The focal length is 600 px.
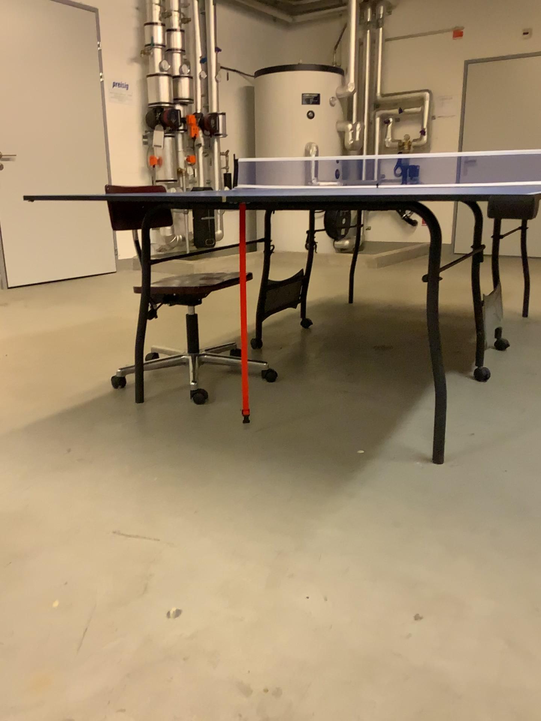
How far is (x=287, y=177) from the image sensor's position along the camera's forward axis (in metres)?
2.91

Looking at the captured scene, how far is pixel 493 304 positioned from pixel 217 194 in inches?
65.4

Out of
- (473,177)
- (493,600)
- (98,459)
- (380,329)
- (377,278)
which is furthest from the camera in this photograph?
(377,278)

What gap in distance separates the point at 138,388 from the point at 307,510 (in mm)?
1008

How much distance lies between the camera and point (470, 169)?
2.56 m

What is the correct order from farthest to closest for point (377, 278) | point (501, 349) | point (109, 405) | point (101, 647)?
point (377, 278), point (501, 349), point (109, 405), point (101, 647)

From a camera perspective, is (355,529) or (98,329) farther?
(98,329)

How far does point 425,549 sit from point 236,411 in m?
0.94

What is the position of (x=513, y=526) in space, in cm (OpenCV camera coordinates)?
(57, 41, 139)

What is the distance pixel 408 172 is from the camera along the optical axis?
8.77 feet

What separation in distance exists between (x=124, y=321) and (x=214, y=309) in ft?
2.21

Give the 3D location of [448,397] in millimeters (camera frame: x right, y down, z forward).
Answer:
(668, 167, 2240)

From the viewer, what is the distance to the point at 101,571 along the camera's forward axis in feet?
4.07

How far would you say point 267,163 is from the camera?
3.00 m

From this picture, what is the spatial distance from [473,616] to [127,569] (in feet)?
2.26

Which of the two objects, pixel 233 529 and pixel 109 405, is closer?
pixel 233 529

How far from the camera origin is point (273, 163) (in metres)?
3.01

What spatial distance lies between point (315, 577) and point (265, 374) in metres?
1.36

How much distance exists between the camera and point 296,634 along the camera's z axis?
3.49 ft

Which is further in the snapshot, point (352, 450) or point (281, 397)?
point (281, 397)

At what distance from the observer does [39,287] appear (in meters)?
4.80

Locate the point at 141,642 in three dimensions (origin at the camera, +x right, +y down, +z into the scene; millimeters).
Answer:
(-225, 509, 1051)

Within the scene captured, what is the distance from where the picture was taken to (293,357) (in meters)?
2.78
